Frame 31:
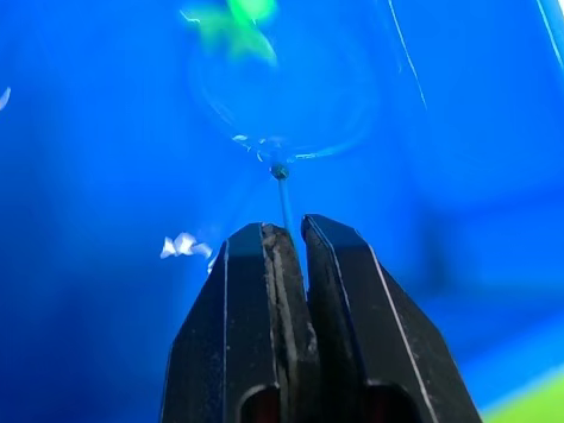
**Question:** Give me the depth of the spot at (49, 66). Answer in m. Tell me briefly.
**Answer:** The depth of the spot at (49, 66) is 0.141 m.

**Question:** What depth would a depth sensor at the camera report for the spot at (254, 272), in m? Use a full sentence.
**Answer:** By my estimate, the spot at (254, 272) is 0.073 m from the camera.

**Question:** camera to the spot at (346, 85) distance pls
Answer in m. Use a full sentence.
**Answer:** From the viewpoint of this photo, the spot at (346, 85) is 0.187 m away.

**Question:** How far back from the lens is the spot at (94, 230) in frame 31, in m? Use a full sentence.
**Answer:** The photo places the spot at (94, 230) in frame 31 at a depth of 0.135 m.

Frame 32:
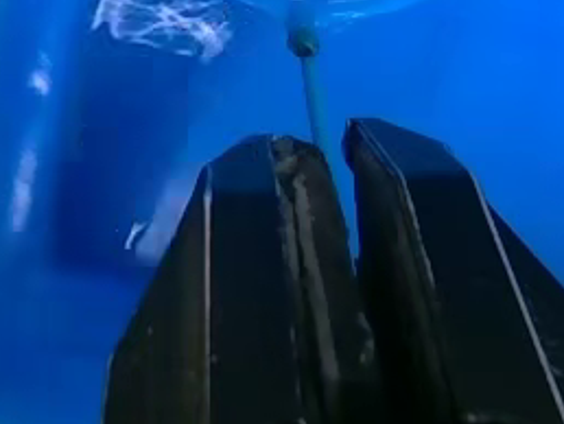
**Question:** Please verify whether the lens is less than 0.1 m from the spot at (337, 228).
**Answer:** yes

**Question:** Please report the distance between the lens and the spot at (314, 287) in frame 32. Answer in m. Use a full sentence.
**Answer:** The depth of the spot at (314, 287) in frame 32 is 0.069 m.

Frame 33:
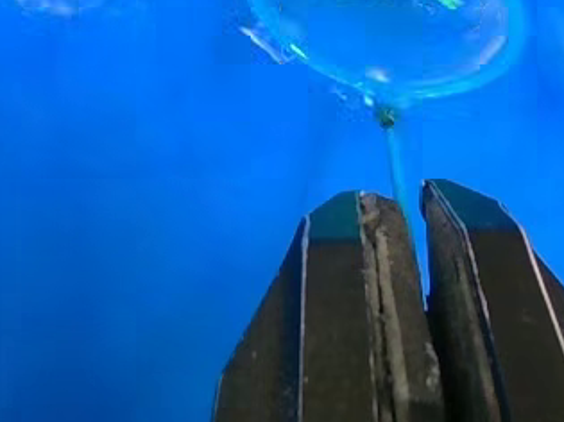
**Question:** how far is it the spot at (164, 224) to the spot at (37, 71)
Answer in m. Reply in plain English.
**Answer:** Straight-line distance, the spot at (164, 224) to the spot at (37, 71): 0.052 m.

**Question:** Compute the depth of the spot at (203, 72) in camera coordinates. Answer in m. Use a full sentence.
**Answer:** Along the camera's viewing axis, the spot at (203, 72) is 0.178 m out.

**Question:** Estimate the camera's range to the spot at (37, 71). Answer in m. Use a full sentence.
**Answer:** The estimated depth of the spot at (37, 71) from the camera is 0.177 m.

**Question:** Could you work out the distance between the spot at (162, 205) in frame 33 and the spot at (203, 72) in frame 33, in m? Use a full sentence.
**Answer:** The estimated distance from the spot at (203, 72) in frame 33 to the spot at (162, 205) in frame 33 is 0.037 m.

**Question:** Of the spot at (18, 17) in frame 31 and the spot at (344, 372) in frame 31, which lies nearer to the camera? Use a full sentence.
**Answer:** Of the spot at (18, 17) in frame 31 and the spot at (344, 372) in frame 31, the shallower in depth is the spot at (344, 372) in frame 31.

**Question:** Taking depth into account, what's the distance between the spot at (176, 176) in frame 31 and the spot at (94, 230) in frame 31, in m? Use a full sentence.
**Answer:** The distance of the spot at (176, 176) in frame 31 from the spot at (94, 230) in frame 31 is about 0.031 m.

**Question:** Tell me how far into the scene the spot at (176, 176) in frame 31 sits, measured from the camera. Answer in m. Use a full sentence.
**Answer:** Along the camera's viewing axis, the spot at (176, 176) in frame 31 is 0.150 m out.

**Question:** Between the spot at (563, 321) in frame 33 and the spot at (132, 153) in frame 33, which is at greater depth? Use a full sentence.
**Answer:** Of the pair the spot at (563, 321) in frame 33 and the spot at (132, 153) in frame 33, the one farther out is the spot at (132, 153) in frame 33.

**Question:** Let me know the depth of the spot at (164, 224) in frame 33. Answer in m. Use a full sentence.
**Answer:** Measured from the camera, the spot at (164, 224) in frame 33 is 0.163 m away.

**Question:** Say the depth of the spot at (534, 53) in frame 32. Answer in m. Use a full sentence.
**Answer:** The spot at (534, 53) in frame 32 lies at roughly 0.199 m from the camera.

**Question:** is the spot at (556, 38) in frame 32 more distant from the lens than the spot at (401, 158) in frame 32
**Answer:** yes

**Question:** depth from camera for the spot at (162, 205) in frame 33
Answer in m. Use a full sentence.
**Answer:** The estimated depth of the spot at (162, 205) in frame 33 from the camera is 0.166 m.

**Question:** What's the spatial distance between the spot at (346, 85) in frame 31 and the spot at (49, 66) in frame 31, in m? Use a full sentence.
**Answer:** The vector from the spot at (346, 85) in frame 31 to the spot at (49, 66) in frame 31 has a length of 0.109 m.

